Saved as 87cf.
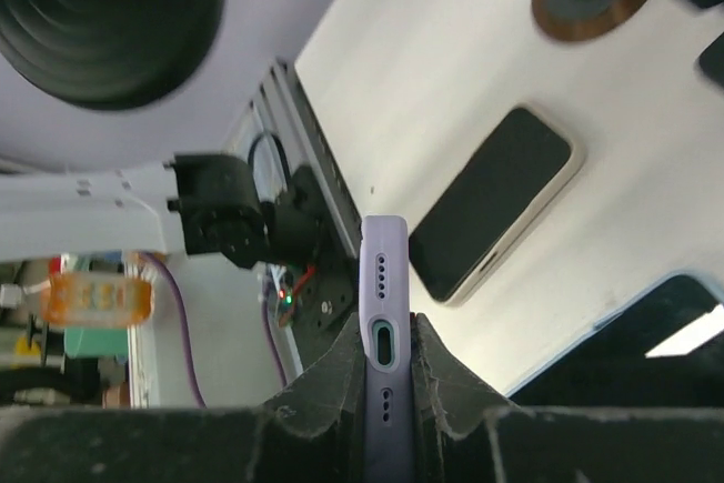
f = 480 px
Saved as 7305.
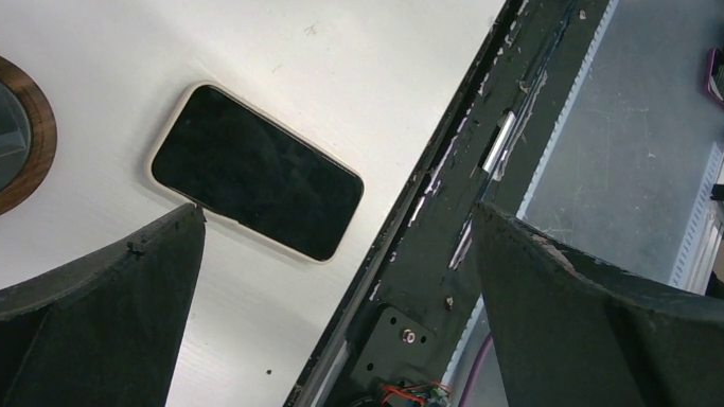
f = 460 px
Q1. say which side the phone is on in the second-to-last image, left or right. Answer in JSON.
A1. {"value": "right"}

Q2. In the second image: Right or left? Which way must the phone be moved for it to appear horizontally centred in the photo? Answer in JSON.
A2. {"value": "right"}

